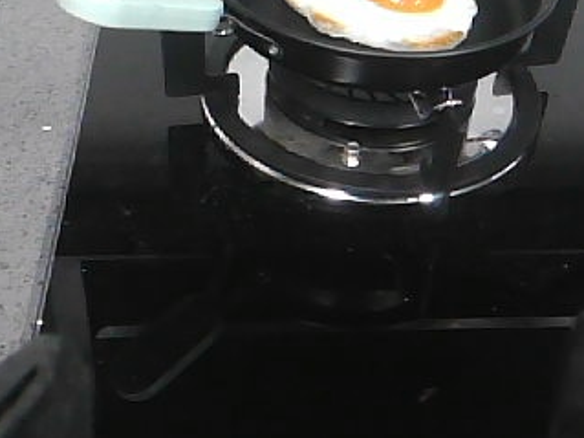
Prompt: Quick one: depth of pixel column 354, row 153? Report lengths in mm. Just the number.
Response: 423

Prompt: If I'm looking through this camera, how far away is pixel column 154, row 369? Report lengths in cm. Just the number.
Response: 34.1

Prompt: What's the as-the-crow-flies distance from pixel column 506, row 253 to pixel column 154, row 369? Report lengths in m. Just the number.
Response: 0.160

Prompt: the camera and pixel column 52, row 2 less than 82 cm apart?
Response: Yep

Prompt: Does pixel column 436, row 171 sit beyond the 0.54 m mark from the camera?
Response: Nope

